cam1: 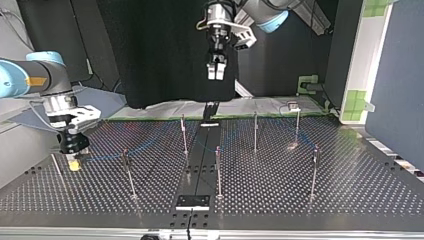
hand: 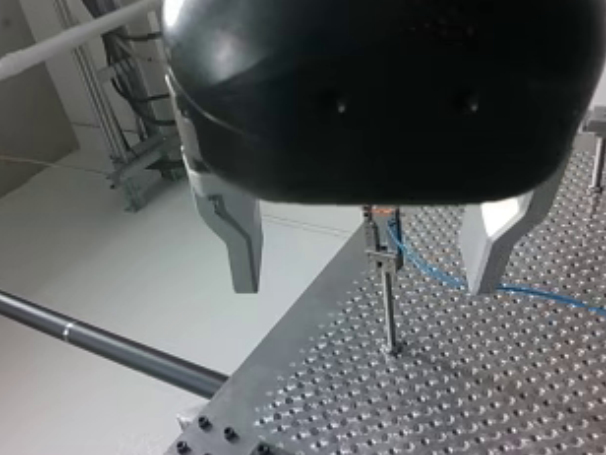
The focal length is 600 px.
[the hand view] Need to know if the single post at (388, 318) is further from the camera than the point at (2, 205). No.
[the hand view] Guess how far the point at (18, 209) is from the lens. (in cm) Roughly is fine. About 251 centimetres.
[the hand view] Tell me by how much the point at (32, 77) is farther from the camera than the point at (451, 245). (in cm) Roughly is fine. About 197 centimetres.
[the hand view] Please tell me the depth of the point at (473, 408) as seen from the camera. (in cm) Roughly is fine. About 52 centimetres.
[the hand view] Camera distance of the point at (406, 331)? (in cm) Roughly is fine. About 61 centimetres.
